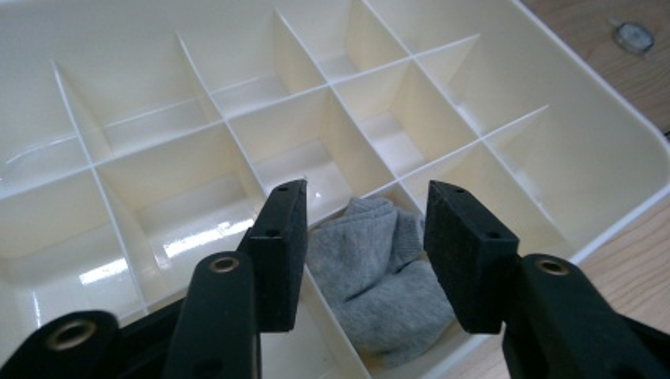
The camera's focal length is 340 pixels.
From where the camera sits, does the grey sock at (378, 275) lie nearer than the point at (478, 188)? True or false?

True

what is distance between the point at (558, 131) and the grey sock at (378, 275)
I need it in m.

Around 0.144 m

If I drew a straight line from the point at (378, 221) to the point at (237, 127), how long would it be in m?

Around 0.085 m

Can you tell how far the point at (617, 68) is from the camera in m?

Around 0.311 m

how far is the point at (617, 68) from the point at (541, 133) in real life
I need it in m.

Around 0.182 m

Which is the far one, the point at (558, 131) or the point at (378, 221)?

The point at (558, 131)

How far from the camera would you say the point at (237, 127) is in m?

Around 0.172 m

